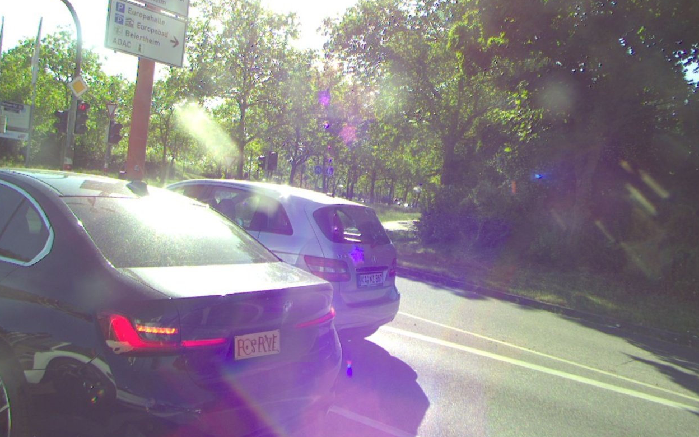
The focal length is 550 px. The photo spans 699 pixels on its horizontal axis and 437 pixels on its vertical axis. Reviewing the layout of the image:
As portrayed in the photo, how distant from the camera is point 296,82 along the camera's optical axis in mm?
32762

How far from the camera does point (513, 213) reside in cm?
1551

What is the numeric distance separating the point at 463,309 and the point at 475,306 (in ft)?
1.63

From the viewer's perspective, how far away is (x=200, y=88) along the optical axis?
3228 centimetres

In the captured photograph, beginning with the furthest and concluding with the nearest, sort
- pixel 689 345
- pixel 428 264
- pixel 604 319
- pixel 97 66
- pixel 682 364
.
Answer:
pixel 97 66 > pixel 428 264 > pixel 604 319 > pixel 689 345 > pixel 682 364

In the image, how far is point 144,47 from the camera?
1277cm

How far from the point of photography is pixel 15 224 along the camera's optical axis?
2.85m

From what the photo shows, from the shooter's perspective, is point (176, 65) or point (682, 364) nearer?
point (682, 364)

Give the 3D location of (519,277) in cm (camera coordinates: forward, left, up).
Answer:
(1369, -413, -137)

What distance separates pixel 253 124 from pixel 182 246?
114 feet

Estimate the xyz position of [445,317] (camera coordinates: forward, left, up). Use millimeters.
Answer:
(8794, -1503, -1487)

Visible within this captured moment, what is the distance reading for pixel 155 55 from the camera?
1298 cm

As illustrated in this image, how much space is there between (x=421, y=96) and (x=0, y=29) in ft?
91.0

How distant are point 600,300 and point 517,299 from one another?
181cm

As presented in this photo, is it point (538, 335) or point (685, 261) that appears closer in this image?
point (538, 335)

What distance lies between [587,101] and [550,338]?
19.0ft

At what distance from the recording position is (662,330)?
9695mm

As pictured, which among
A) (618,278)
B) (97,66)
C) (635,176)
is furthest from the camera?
(97,66)

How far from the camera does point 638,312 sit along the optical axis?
10.7 meters

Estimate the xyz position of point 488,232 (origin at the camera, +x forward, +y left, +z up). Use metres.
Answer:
(15.87, -3.93, -0.36)

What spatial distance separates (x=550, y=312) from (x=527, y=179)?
26.7 ft

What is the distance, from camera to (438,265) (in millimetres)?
14455

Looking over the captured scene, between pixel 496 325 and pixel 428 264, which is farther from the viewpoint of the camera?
pixel 428 264
